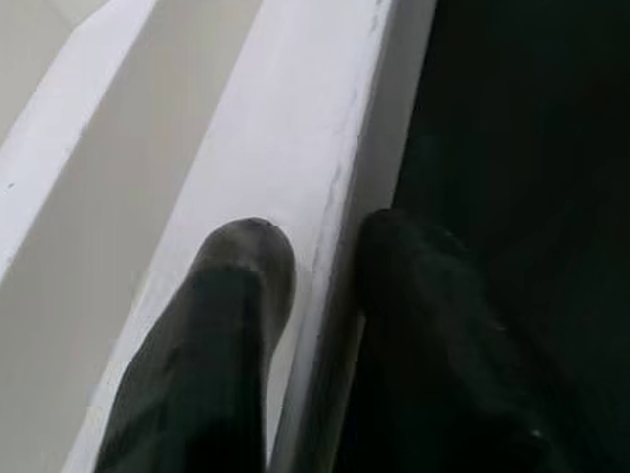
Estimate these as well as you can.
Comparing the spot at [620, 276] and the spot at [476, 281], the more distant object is the spot at [620, 276].
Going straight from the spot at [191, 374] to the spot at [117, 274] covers 0.067 m.
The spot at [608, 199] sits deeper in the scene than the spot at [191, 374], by 0.059 m.
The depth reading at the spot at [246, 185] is 0.131 m.
